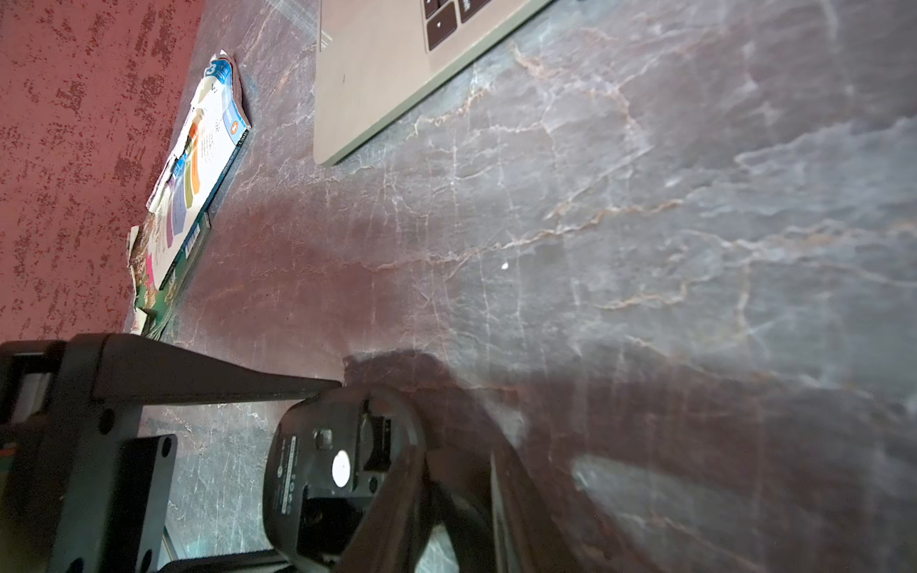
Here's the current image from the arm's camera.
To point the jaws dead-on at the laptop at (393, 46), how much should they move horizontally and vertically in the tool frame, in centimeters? Go 3.3 centimeters left and 11.5 centimeters up.
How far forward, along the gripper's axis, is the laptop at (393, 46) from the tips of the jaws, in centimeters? Approx. 13.9 centimeters.
